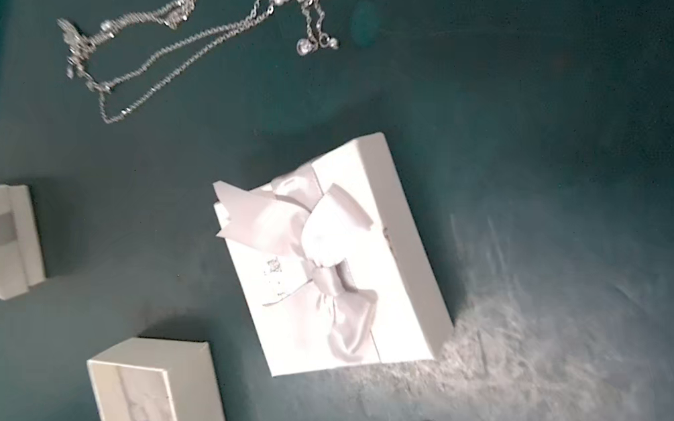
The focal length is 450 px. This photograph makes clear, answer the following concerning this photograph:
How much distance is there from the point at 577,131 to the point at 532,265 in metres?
0.043

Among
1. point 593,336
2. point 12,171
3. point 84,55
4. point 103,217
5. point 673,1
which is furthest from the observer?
point 12,171

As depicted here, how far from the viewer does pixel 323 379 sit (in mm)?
213

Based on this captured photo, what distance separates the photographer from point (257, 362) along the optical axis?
0.231m

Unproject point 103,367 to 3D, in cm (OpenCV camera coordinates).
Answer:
(-14.2, 8.9, 25.9)

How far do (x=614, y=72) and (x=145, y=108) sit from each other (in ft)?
0.684

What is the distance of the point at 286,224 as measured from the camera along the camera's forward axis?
0.174 meters

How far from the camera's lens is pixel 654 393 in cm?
15.3

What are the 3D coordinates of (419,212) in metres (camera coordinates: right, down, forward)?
(0.030, 0.000, 0.178)

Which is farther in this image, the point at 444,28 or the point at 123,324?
the point at 123,324

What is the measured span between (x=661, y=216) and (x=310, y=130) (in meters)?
0.119

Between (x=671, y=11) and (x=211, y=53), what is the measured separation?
0.168 m

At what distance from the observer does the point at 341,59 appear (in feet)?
0.590

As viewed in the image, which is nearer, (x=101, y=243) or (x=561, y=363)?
(x=561, y=363)

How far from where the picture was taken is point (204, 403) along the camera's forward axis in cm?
24.0

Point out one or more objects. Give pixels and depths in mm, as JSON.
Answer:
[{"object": "lid", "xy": [337, 262], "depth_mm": 168}]

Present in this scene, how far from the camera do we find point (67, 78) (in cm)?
26.5

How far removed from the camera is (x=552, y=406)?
16.8 cm
